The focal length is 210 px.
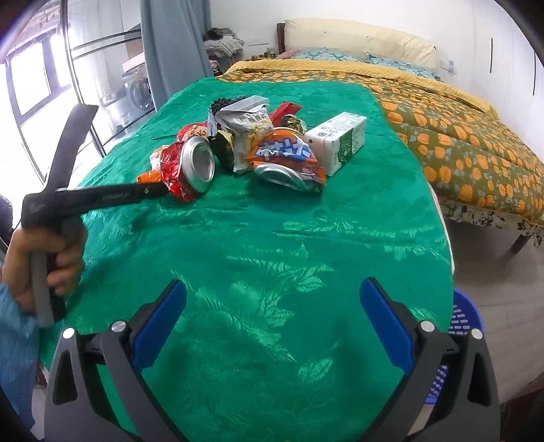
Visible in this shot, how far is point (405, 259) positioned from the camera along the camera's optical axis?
0.15 m

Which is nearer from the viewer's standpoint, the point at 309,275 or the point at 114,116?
the point at 309,275

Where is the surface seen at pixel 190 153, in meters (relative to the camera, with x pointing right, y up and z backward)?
(-0.084, 0.074, -0.197)

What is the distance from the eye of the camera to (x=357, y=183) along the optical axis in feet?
0.73

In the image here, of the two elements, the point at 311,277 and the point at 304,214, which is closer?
the point at 311,277

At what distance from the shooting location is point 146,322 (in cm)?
7.1

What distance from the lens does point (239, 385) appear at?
0.10m

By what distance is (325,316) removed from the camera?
0.425 ft

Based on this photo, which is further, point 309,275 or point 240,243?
point 240,243

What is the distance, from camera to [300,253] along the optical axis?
165mm

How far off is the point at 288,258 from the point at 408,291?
100mm

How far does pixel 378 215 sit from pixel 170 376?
222mm

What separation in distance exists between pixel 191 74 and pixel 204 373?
2043mm

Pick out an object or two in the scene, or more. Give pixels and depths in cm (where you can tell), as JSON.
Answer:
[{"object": "orange snack bag", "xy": [289, 156], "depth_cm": 20.0}, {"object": "red can", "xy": [193, 163], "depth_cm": 20.4}, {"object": "milk carton", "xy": [340, 139], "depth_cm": 21.1}, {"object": "orange patterned quilt", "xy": [458, 135]}, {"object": "grey curtain", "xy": [173, 47]}, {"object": "blue slotted basket", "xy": [462, 326]}]

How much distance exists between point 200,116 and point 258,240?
16.57 inches

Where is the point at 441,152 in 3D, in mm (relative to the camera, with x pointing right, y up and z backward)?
(427, 183, -374)

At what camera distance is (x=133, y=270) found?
0.533ft

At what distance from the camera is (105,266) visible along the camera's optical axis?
0.17 metres
